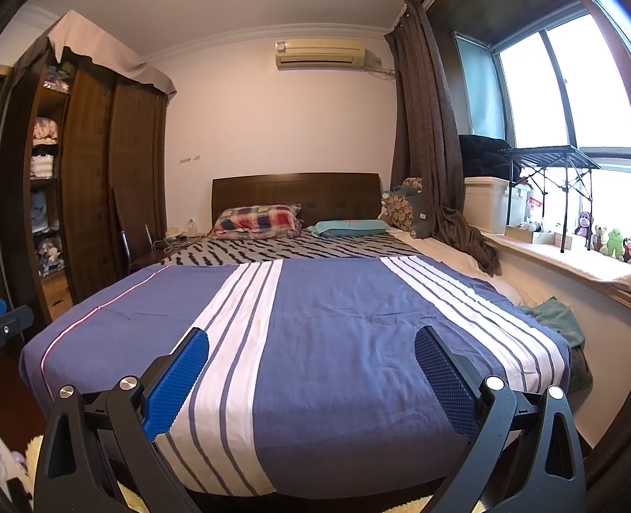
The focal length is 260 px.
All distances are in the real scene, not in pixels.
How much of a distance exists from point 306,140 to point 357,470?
2.226 meters

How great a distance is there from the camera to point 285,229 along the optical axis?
1776mm

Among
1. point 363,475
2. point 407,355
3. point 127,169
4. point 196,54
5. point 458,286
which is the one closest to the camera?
point 363,475

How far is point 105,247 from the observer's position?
1365mm

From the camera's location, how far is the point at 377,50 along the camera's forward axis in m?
1.827

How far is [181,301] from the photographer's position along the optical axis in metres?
0.714

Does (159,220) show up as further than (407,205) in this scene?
Yes

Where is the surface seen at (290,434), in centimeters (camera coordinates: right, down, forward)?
(-3.4, 25.6, 30.5)

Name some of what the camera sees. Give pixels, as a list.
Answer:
- green cloth [559,319]
- windowsill [559,261]

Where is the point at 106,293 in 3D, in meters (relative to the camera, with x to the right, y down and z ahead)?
(-0.783, 0.136, 0.720)

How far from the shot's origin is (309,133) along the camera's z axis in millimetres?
2053

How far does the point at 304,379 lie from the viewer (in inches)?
15.20

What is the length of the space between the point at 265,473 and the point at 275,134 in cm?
226.2

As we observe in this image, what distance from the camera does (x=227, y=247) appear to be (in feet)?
5.092

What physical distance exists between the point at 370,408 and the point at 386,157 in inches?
85.18

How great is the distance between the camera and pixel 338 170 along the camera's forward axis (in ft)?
6.976

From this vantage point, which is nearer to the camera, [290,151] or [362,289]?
[362,289]

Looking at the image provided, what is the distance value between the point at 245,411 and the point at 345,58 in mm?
2493
